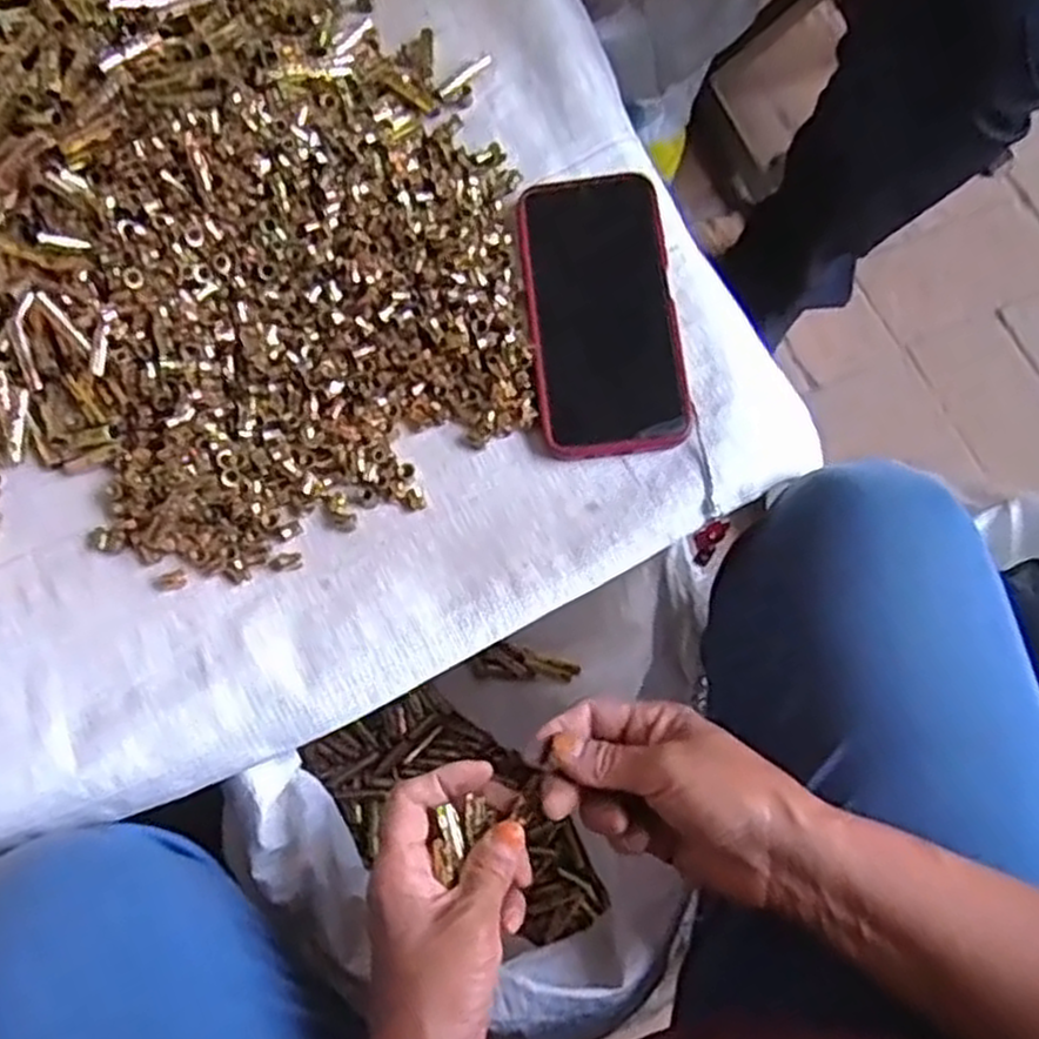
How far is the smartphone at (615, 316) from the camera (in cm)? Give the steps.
Edge pixels: (582, 178), (622, 456)
Physical size parallel to the image plane ~ 15.6 cm
Size in the image = sqrt((622 - 582)**2 + (456 - 178)**2) = 281 px
Focal length ~ 900 px
Distance = focal length * physical size / size in the image = 900 * 15.6 / 281 = 50.0 cm
